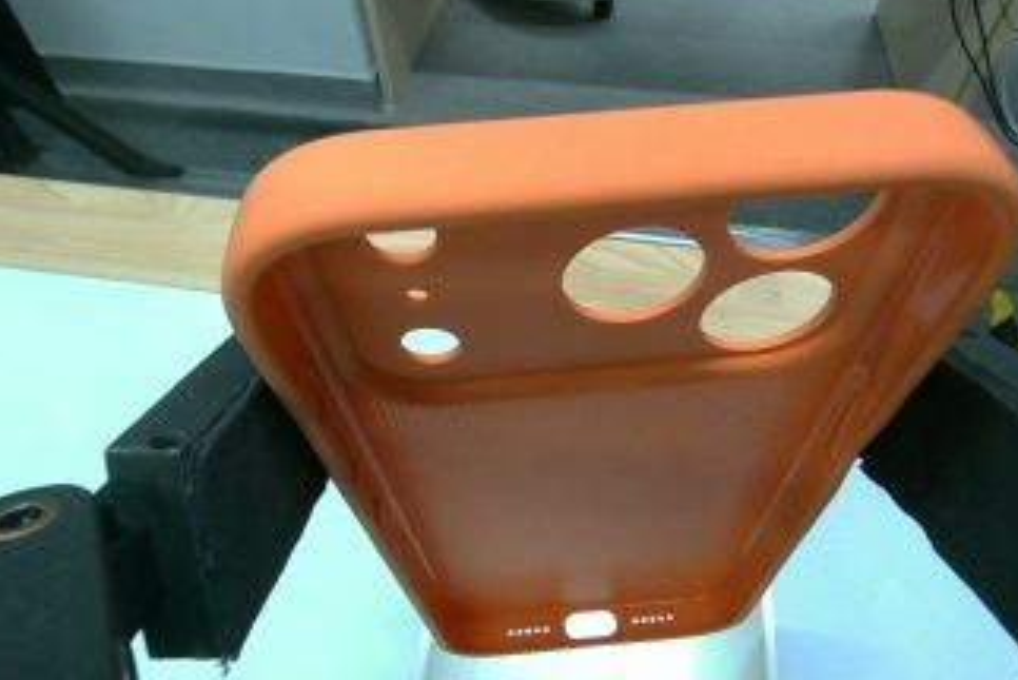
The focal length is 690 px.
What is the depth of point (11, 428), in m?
0.342
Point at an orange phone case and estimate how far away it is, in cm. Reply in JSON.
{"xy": [586, 450], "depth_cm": 9.6}
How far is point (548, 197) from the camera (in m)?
0.054
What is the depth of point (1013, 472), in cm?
7.0
